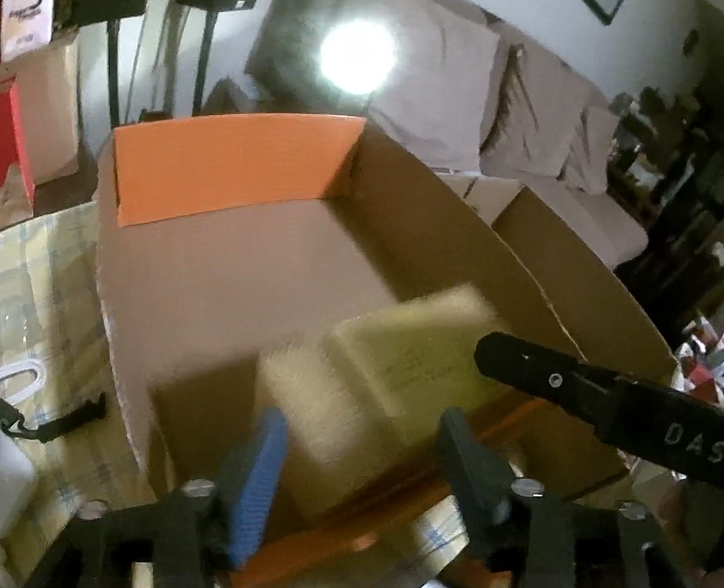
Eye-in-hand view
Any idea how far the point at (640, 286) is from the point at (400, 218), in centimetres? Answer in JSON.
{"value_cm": 244.1}
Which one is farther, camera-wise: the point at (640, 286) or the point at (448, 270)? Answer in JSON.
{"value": "point at (640, 286)"}
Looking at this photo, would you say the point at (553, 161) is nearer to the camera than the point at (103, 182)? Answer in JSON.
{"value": false}
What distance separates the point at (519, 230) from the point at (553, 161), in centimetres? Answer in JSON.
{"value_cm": 113.4}
